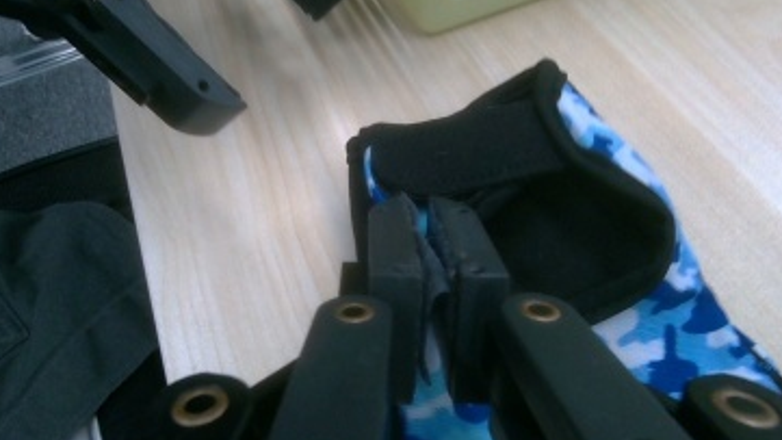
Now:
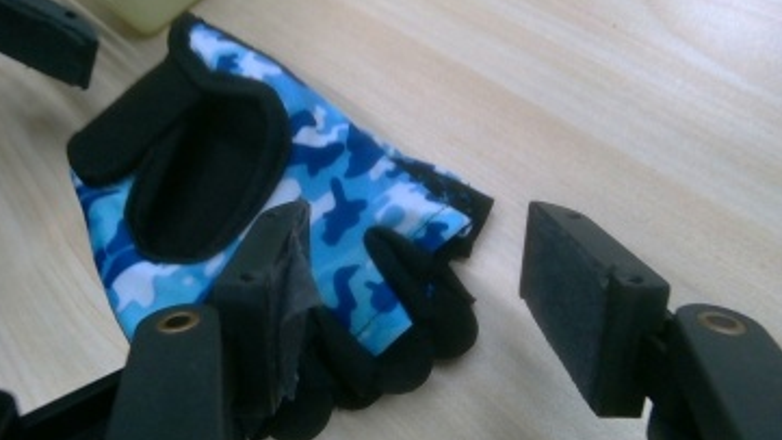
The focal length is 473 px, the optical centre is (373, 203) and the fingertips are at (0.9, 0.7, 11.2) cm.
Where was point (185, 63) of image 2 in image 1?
[549, 119]
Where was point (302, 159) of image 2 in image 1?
[658, 295]
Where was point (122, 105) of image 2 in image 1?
[455, 126]
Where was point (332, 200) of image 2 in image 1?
[661, 350]
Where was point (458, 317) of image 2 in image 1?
out of view
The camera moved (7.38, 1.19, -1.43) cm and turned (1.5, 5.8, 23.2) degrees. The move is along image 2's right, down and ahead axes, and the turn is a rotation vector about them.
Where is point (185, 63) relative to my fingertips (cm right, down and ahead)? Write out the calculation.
Same point in image 1: (549, 119)
Lens distortion: small
Without the rotation = (549, 119) rotated by (-1.5, -5.8, -23.2) degrees = (454, 83)
Shift in x = 454 - 185 = 269 px
Pixels from centre = 454 - 373 = 81 px
Depth = (focal length * move right - pixels from centre * move ahead) / shift = (473 * 7.38 - 81 * (-1.43)) / 269 = (3490.74 - (-115.83)) / 269 = 3606.57 / 269 = 13.4 cm
Right of the camera = (x - centre x) * depth / focal length = (185 - 373) * 13.4 / 473 = -5.3 cm
Down from the camera = (y - centre y) * depth / focal length = (63 - 203) * 13.4 / 473 = -4.0 cm
Offset = (right, down, depth) - fingertips = (-5.3, -4.0, 13.4) - (0.9, 0.7, 11.2) = (-6.2, -4.7, 2.2) cm
Between the fingers? no
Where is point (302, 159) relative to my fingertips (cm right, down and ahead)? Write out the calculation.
Same point in image 1: (658, 295)
Lens distortion: small
Without the rotation = (658, 295) rotated by (-1.5, -5.8, -23.2) degrees = (612, 198)
Shift in x = 612 - 302 = 310 px
Pixels from centre = 612 - 373 = 239 px
Depth = (focal length * move right - pixels from centre * move ahead) / shift = (473 * 7.38 - 239 * (-1.43)) / 310 = (3490.74 - (-341.77)) / 310 = 3832.51 / 310 = 12.4 cm
Right of the camera = (x - centre x) * depth / focal length = (302 - 373) * 12.4 / 473 = -1.9 cm
Down from the camera = (y - centre y) * depth / focal length = (159 - 203) * 12.4 / 473 = -1.2 cm
Offset = (right, down, depth) - fingertips = (-1.9, -1.2, 12.4) - (0.9, 0.7, 11.2) = (-2.8, -1.9, 1.2) cm
Between the fingers? no
